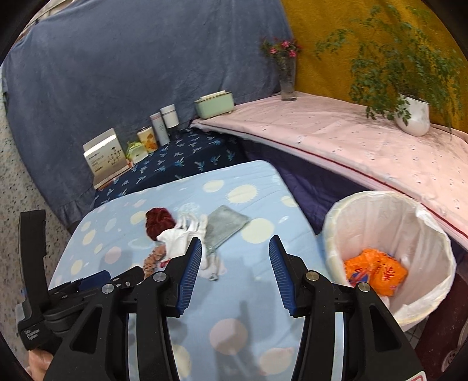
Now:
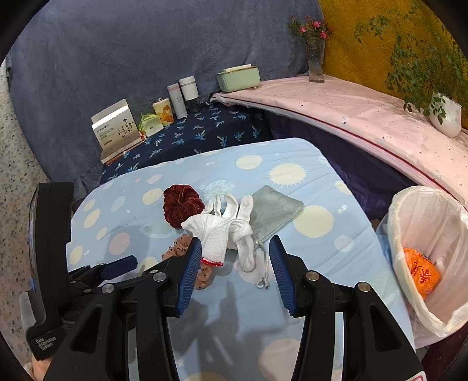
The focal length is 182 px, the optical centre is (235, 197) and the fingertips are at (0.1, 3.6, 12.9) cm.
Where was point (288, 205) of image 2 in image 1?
[237, 219]
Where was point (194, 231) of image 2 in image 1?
[166, 241]
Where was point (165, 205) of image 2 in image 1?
[147, 223]
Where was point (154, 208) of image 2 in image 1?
[139, 227]
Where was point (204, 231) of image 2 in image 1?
[172, 241]
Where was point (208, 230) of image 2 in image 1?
[174, 240]
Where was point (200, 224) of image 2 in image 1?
[170, 236]
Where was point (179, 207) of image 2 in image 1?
[157, 225]
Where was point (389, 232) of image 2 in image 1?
[324, 235]
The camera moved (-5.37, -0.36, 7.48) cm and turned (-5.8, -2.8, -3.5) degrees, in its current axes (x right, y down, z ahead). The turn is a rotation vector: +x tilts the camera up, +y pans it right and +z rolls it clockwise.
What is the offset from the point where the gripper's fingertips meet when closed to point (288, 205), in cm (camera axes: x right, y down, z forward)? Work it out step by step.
In image 1: (237, 219)
Lens distortion: small
Corrected for the turn = (237, 219) rotated by (5.8, 2.8, 3.5) degrees = (245, 201)
Disparity in x = 245 − 288 = -43 px
Pixels from centre = 245 − 235 = 10 px
Depth = (focal length × move right − pixels from centre × move ahead) ÷ disparity = (182 × (-5.37) − 10 × 7.48) ÷ (-43) = (-977.34 − 74.8) ÷ (-43) = -1052.14 ÷ (-43) = 24.5 cm
Right of the camera ≈ 7.4 cm
Down from the camera ≈ 1.2 cm
Offset = (right, down, depth) − fingertips = (7.4, 1.2, 24.5) − (0.1, 3.6, 12.9) = (7.3, -2.4, 11.6) cm
Between the fingers? no
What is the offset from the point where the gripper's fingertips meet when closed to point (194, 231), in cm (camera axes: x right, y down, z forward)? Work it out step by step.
In image 1: (166, 241)
Lens distortion: too large to triangulate
Depth ≈ 21.8 cm
Right of the camera ≈ -5.1 cm
Down from the camera ≈ 4.2 cm
Offset = (right, down, depth) − fingertips = (-5.1, 4.2, 21.8) − (0.1, 3.6, 12.9) = (-5.2, 0.6, 8.9) cm
Between the fingers? no
